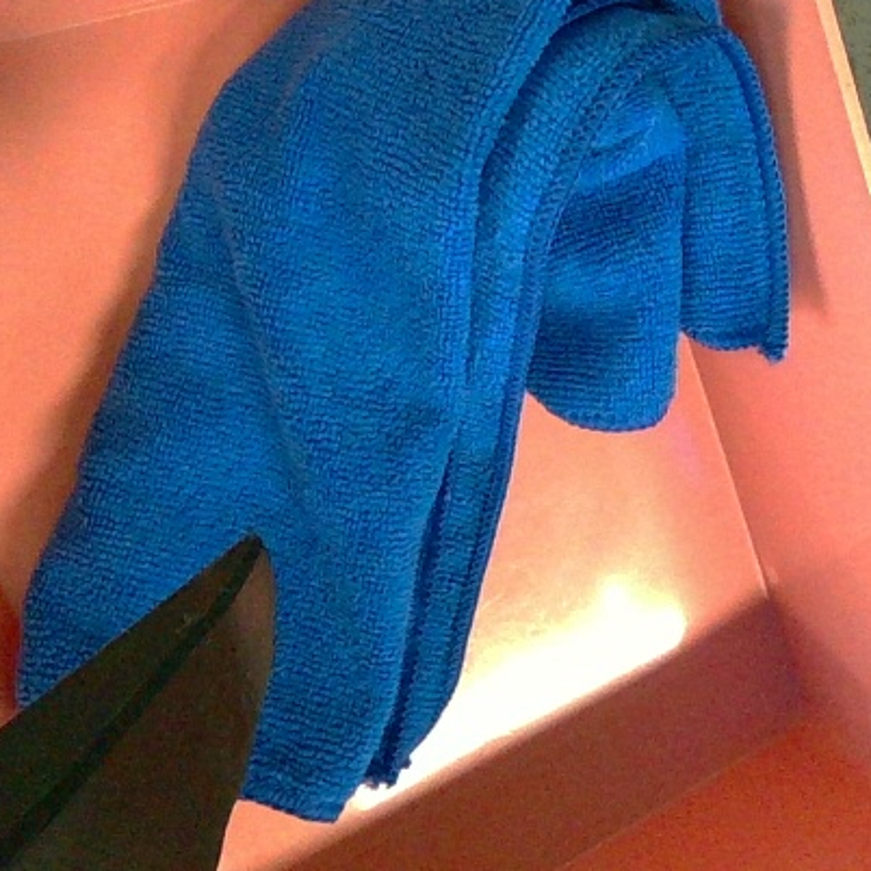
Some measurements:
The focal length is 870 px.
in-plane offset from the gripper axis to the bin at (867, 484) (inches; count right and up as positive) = (3.1, -2.9)
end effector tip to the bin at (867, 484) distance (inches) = 6.0
